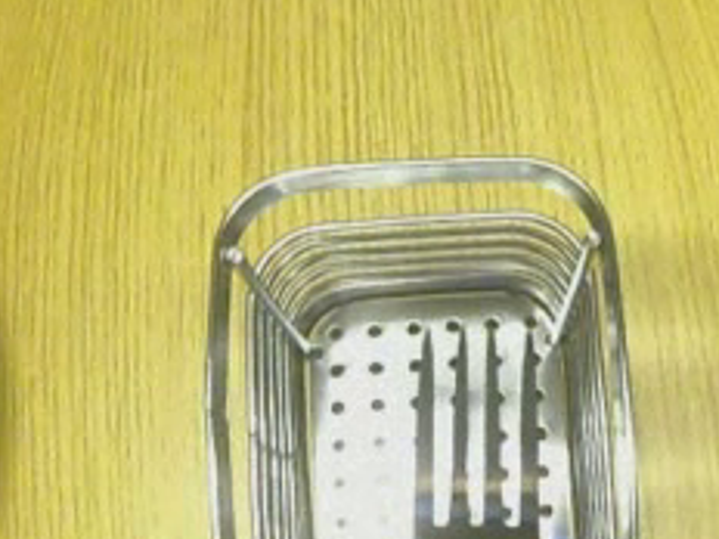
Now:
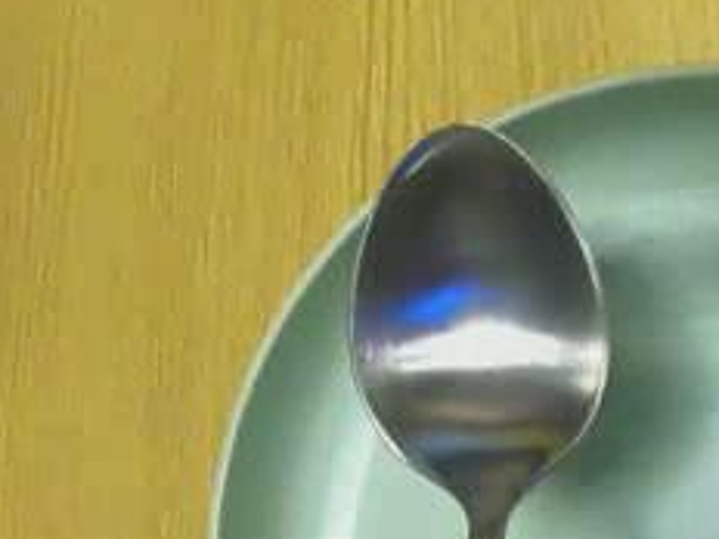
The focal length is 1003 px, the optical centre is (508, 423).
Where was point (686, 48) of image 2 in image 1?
out of view
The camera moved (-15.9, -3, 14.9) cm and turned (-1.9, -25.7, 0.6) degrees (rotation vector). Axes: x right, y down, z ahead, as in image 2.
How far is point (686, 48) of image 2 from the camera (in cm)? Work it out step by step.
Same point in image 1: out of view, so can't triangulate
Estimated depth ≈ 20.8 cm
